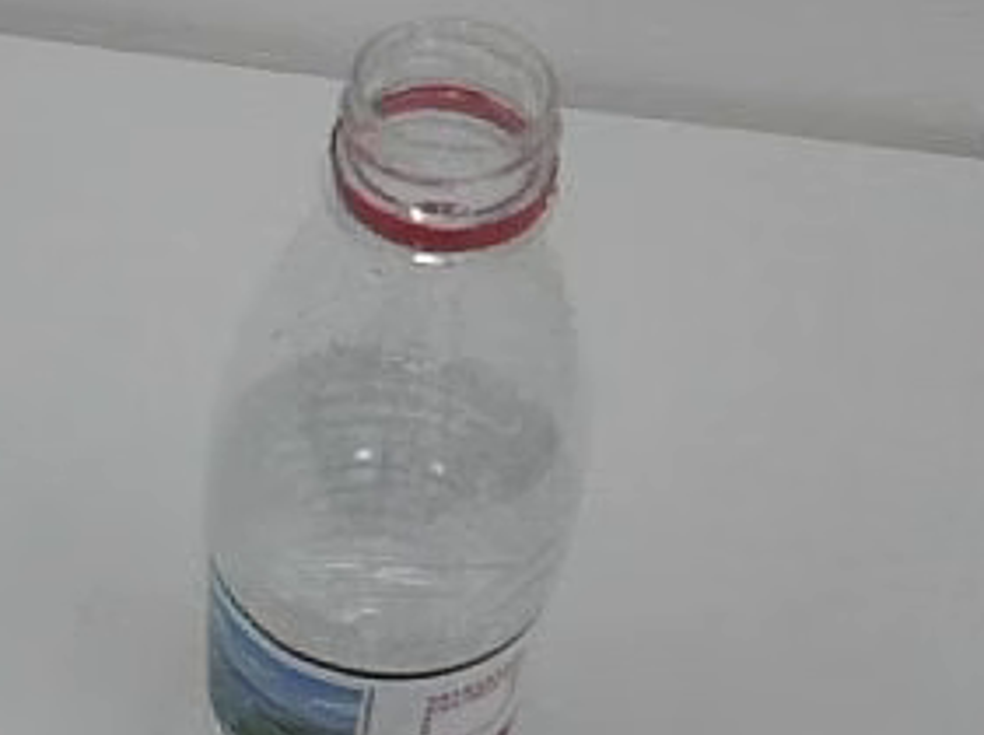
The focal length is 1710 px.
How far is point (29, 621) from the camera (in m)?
0.451
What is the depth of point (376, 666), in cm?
29.4
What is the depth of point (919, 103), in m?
0.586
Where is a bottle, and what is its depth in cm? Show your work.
Location: (400, 404)
Edges: (210, 465), (580, 496)
Size in the image = √((580 - 210)² + (496 - 465)²) = 371 px
Real size ≈ 6.2 cm
Distance = focal length × real size / size in the image = 1710 × 6.2 / 371 = 28.6 cm
